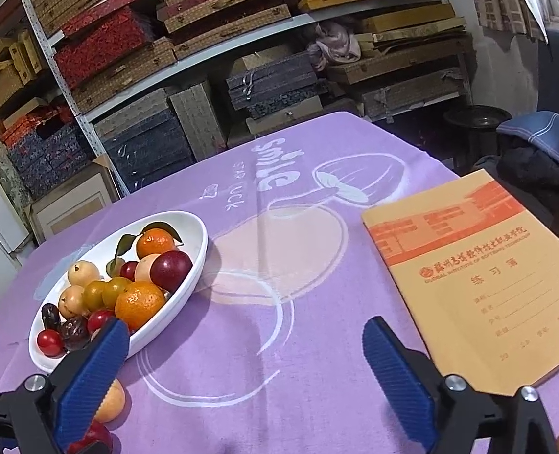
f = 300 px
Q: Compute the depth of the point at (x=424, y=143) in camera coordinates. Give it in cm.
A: 130.0 cm.
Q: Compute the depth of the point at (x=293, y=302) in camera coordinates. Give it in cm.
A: 23.6 cm.
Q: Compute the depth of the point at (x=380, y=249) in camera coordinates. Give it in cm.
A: 24.3 cm.
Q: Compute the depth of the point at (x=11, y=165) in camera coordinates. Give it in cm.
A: 121.5 cm.
